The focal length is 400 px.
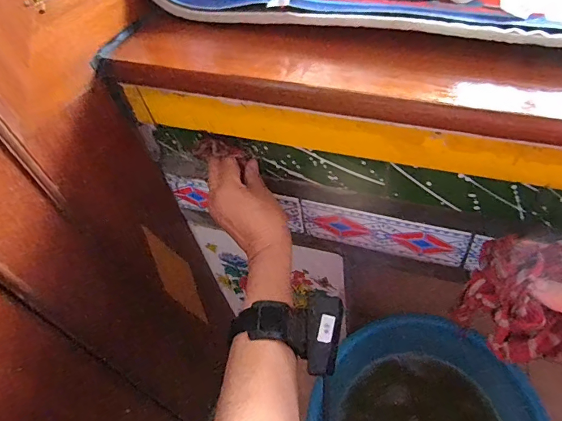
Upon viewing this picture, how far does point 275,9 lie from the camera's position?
0.40 metres

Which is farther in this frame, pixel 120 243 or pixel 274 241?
pixel 120 243

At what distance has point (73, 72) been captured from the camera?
1.322 ft

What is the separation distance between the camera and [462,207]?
418 mm

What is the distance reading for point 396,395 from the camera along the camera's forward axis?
0.76m

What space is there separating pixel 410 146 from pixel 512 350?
0.637 ft

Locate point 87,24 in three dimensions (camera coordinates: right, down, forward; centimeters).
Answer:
(-18.0, -17.5, 40.6)

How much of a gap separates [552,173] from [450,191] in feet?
0.34

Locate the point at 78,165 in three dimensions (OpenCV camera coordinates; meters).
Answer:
(-0.197, -0.044, 0.426)

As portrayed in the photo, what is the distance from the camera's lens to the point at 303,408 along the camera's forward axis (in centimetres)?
69.7

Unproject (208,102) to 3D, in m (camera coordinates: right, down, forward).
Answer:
(-0.071, -0.108, 0.417)

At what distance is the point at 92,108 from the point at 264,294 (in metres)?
0.25

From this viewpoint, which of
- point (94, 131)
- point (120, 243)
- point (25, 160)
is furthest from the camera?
point (120, 243)

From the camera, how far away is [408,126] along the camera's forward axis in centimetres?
34.6

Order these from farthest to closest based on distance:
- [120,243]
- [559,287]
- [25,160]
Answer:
[120,243]
[25,160]
[559,287]

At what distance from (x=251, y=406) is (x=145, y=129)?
0.36 m

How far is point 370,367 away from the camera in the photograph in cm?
76.8

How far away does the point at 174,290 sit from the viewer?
64.0 centimetres

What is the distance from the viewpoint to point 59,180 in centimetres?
40.5

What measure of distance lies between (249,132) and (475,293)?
0.27m

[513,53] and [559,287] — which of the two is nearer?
[559,287]

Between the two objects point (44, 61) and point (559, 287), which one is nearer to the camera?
point (559, 287)

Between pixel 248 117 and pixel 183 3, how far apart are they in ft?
0.50
